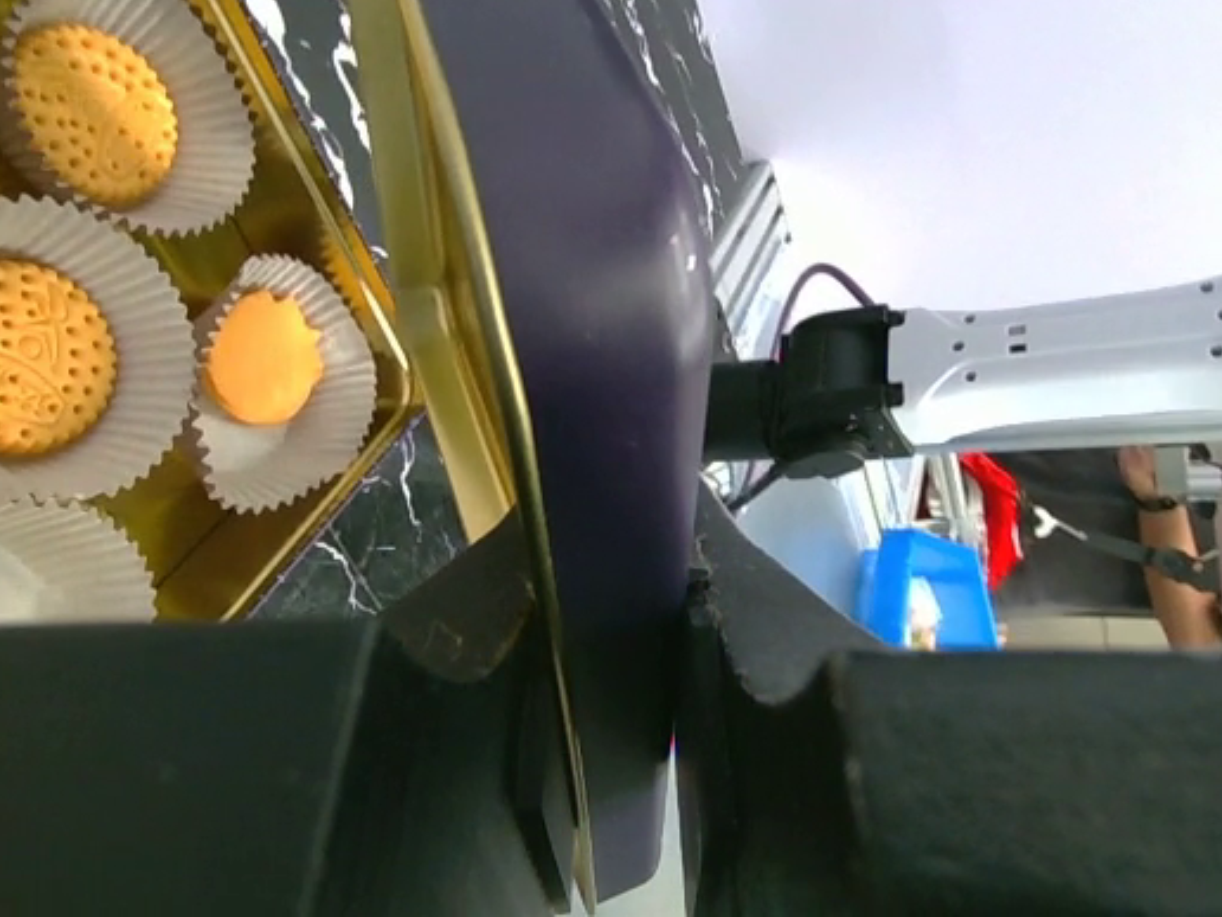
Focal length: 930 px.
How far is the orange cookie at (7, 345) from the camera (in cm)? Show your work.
Real size: about 4.6 cm
Edges: (7, 261), (7, 456)
Size in pixels = 456 - 261 = 195 px
Distance from the camera = focal length * real size / size in pixels = 930 * 4.6 / 195 = 21.9 cm
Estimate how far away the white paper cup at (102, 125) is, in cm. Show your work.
Real size: about 6.3 cm
Edges: (34, 183), (209, 37)
Size in pixels = sqrt((209 - 34)^2 + (183 - 37)^2) = 228 px
Distance from the camera = focal length * real size / size in pixels = 930 * 6.3 / 228 = 25.7 cm
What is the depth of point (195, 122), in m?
0.27
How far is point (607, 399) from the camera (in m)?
0.07
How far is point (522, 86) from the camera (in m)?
0.07
